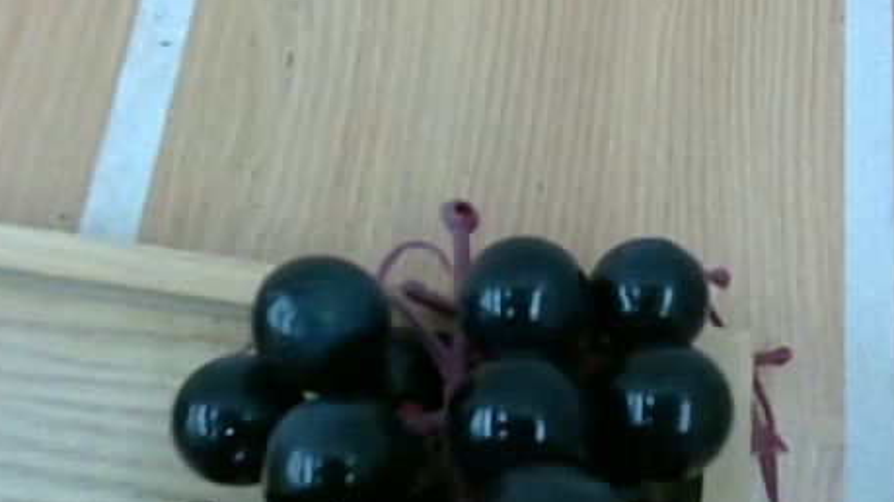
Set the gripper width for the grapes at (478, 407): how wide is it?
0.018 meters
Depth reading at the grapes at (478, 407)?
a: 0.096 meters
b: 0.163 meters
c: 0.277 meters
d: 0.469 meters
a
